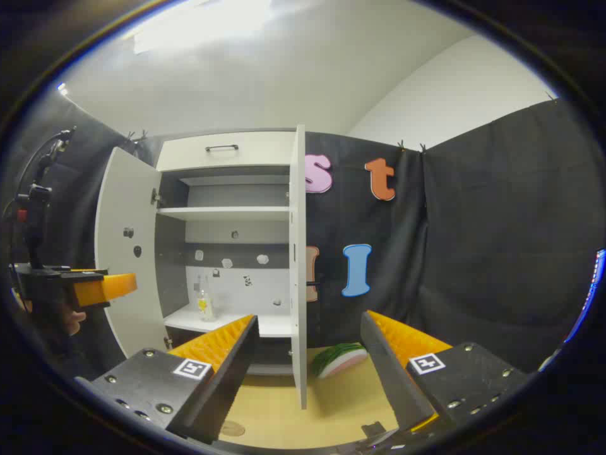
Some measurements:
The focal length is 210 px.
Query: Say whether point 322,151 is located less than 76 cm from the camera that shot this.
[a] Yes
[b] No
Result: [b]
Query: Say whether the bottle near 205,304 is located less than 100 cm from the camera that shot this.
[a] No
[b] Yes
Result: [b]
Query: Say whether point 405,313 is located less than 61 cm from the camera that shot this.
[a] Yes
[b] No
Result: [b]
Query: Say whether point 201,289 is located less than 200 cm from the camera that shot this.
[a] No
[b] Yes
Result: [b]
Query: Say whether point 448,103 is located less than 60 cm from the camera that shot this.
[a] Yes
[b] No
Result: [b]
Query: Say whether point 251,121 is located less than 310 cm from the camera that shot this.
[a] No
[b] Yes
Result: [b]
